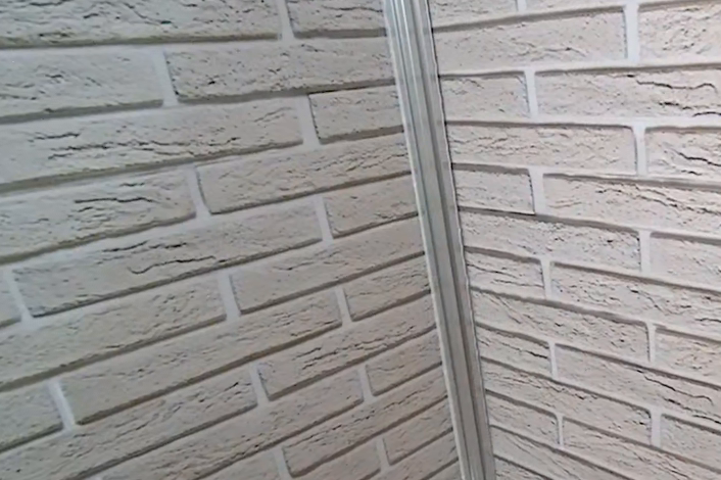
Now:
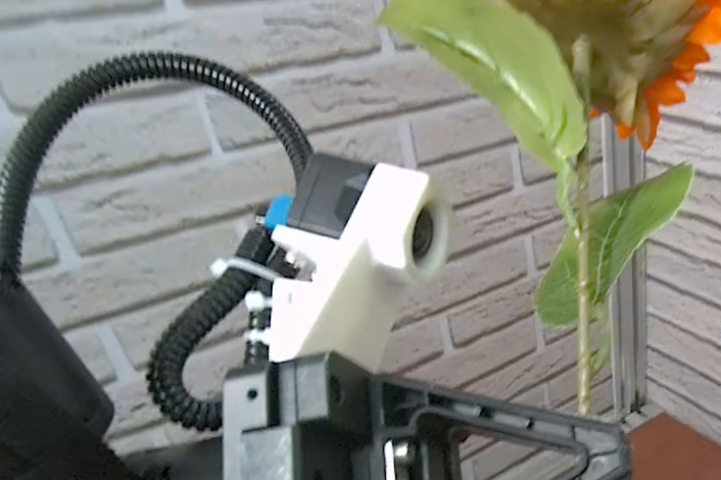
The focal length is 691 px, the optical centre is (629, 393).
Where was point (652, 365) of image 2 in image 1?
[500, 472]
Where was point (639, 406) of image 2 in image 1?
out of view
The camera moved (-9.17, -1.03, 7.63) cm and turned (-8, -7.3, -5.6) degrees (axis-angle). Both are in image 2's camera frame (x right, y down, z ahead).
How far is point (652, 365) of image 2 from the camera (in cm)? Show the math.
Same point in image 1: (500, 472)
Lens distortion: small
Corrected for the turn = (500, 472) rotated by (8, 7.3, 5.6) degrees = (588, 366)
Parallax in x = 588 - 652 = -64 px
Pixels from centre = 588 - 629 = -41 px
Depth = (focal length * move right - pixels from centre * move ahead) / parallax = (691 * (-9.17) - (-41) * 7.63) / (-64) = (-6336.47 - (-312.83)) / (-64) = -6023.64 / (-64) = 94.1 cm
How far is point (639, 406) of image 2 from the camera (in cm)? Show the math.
Same point in image 1: out of view, so can't triangulate
Depth by eye ~ 96.0 cm
